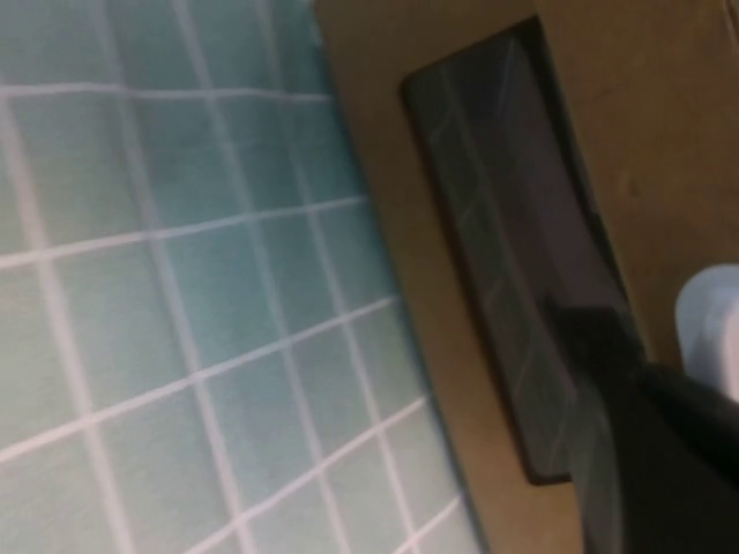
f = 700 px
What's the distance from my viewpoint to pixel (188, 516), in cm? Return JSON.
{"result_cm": 21.0}
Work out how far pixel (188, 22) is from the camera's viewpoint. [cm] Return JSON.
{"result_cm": 25.2}
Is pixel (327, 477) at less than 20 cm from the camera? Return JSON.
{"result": false}
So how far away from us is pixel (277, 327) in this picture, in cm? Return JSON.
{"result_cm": 25.5}
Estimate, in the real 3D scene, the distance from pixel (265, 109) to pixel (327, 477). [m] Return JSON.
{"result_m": 0.144}
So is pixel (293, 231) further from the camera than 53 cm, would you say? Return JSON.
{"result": false}
